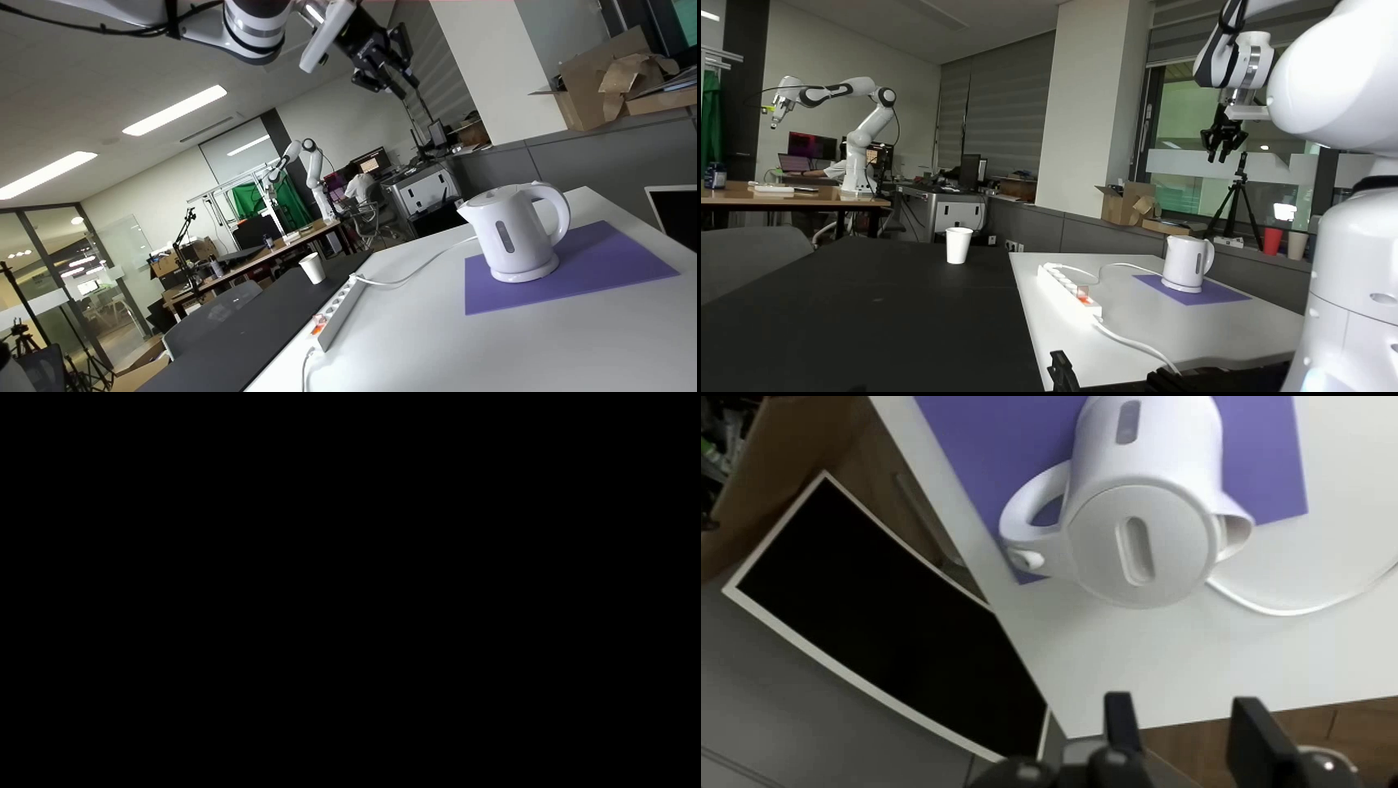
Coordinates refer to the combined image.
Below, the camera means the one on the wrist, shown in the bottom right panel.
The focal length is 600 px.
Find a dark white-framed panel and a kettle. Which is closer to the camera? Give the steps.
Dark white-framed panel: at (877, 623), depth ≈ 126.3 cm
Kettle: at (1144, 451), depth ≈ 41.7 cm
Compare the depths: 41.7 < 126.3
Answer: kettle
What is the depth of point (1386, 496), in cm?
58.4
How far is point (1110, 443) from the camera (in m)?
0.439
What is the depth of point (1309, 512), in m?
0.605
